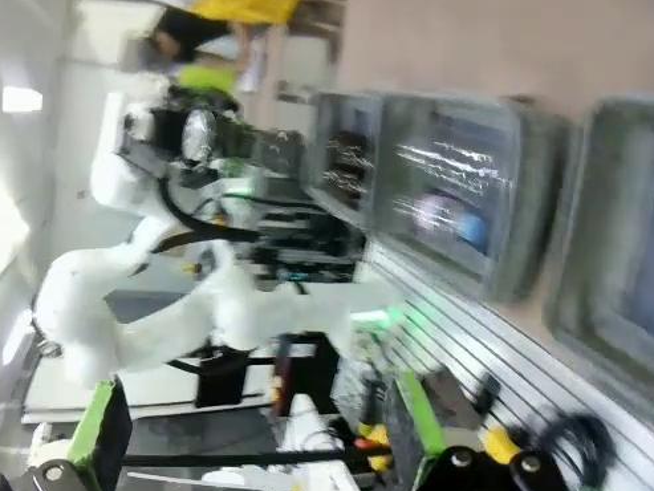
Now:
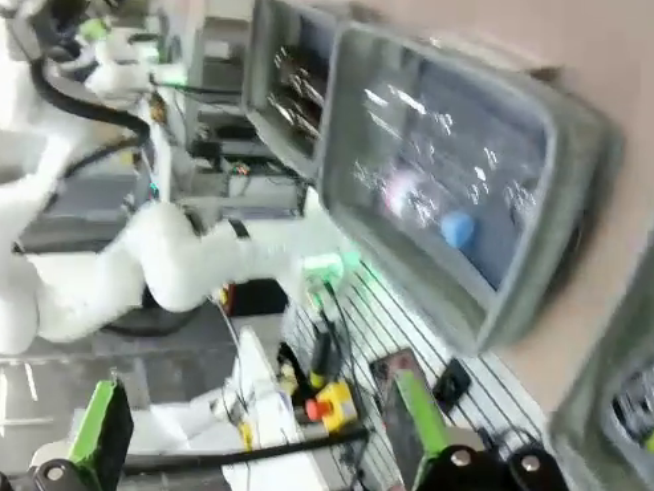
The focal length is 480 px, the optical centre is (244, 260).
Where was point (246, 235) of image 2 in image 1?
[304, 293]
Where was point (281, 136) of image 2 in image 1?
[338, 201]
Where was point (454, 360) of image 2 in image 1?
[486, 374]
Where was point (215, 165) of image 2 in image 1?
[272, 271]
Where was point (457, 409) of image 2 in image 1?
[494, 421]
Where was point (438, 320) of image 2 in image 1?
[462, 287]
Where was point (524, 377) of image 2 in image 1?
[536, 329]
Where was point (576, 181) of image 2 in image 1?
[538, 151]
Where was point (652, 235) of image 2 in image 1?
[580, 154]
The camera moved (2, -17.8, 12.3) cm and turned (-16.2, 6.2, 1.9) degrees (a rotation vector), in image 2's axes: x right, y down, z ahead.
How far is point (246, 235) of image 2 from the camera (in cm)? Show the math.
Match in image 1: (304, 293)
Lens distortion: small
Corrected for the turn = (304, 293) rotated by (16.2, -6.2, -1.9) degrees = (251, 155)
Parallax in y = 155 - 235 = -80 px
Pixels from centre = 155 - 260 = -105 px
Depth = (focal length * move down - pixels from centre * move ahead) / parallax = (480 * (-17.8) - (-105) * 12.3) / (-80) = (-8544 - (-1291.5)) / (-80) = -7252.5 / (-80) = 90.7 cm
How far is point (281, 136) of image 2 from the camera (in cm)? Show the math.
Match in image 1: (338, 201)
Lens distortion: small
Corrected for the turn = (338, 201) rotated by (16.2, -6.2, -1.9) degrees = (285, 54)
Parallax in y = 54 - 136 = -82 px
Pixels from centre = 54 - 260 = -206 px
Depth = (focal length * move down - pixels from centre * move ahead) / parallax = (480 * (-17.8) - (-206) * 12.3) / (-82) = (-8544 - (-2533.8)) / (-82) = -6010.2 / (-82) = 73.3 cm
